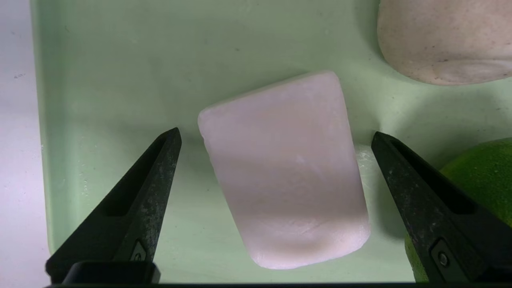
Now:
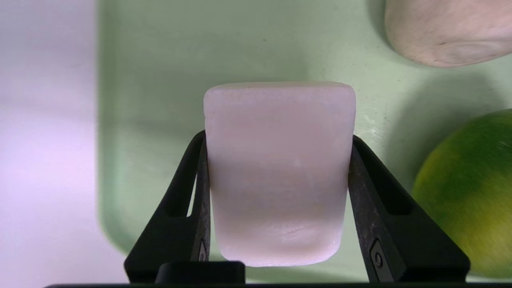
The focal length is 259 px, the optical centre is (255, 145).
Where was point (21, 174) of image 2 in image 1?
out of view
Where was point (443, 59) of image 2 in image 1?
[445, 77]
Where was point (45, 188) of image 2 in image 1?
out of view
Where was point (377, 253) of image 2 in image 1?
on the gripper
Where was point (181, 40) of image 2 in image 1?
[143, 48]
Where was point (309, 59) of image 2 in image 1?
[290, 72]
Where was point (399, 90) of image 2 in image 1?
[393, 108]
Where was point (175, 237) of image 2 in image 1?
on the gripper
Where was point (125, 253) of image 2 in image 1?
hidden
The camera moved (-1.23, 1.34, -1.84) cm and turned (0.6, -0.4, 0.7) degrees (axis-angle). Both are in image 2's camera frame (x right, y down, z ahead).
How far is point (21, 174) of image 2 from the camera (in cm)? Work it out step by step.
Same point in image 1: out of view, so can't triangulate
Estimated depth ≈ 16.7 cm
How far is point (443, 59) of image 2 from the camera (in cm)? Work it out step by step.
Same point in image 1: (445, 77)
Lens distortion: small
Without the rotation = (445, 77) rotated by (-0.6, 0.4, -0.7) degrees = (446, 77)
Disparity in y = 77 - 59 = 18 px
Pixels from centre = 77 - 145 = -68 px
Depth = (focal length × move down - pixels from centre × move ahead) / disparity = (259 × 1.34 - (-68) × (-1.84)) / 18 = (347.06 - 125.12) / 18 = 221.94 / 18 = 12.3 cm
